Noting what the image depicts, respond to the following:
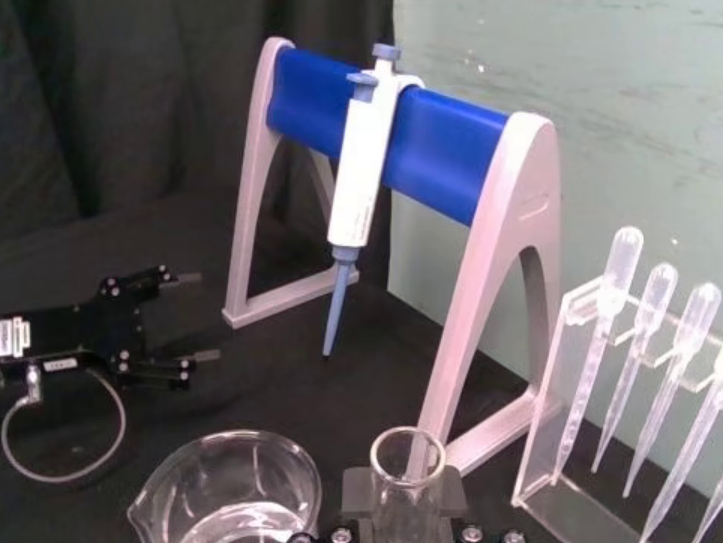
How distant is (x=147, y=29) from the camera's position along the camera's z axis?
770mm

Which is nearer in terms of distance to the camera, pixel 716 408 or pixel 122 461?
pixel 716 408

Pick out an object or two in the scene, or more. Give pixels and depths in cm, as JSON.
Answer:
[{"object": "tube", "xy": [404, 504], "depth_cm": 14.1}]

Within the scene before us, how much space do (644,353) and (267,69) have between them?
0.382m

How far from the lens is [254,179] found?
55.6 cm

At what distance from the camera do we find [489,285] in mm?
364

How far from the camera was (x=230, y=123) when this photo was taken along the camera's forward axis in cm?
88.5

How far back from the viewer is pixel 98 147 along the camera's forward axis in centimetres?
80.9

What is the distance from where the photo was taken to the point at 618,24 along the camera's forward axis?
0.672m

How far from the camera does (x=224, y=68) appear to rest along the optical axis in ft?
2.754

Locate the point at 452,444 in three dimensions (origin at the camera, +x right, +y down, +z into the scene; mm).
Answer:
(73, 140, 470)

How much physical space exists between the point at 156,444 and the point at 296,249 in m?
0.339

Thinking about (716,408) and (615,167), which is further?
(615,167)

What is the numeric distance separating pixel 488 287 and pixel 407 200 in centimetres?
69.6

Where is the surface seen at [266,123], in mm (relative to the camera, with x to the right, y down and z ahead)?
(-86, -133, 540)

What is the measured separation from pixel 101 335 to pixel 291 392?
18.2 cm

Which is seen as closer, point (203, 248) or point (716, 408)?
point (716, 408)

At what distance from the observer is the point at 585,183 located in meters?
0.766
